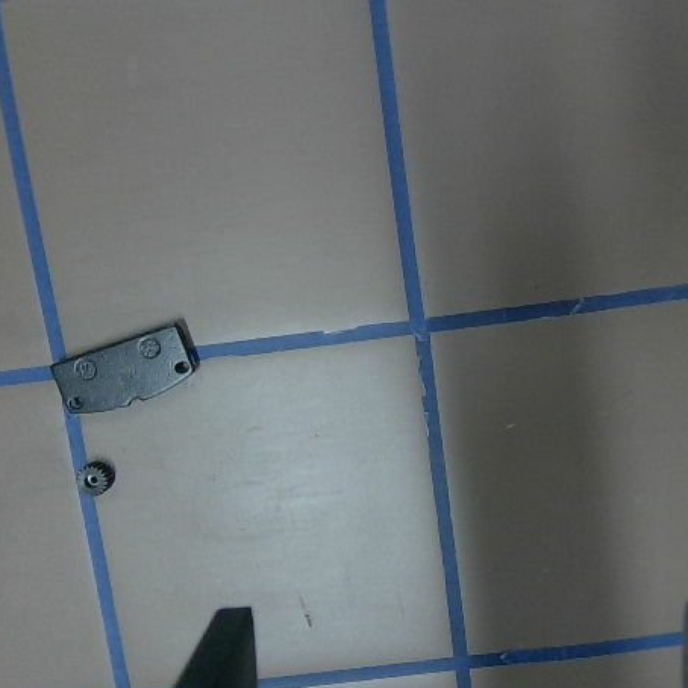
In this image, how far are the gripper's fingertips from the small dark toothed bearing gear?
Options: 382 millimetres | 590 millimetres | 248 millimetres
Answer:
382 millimetres
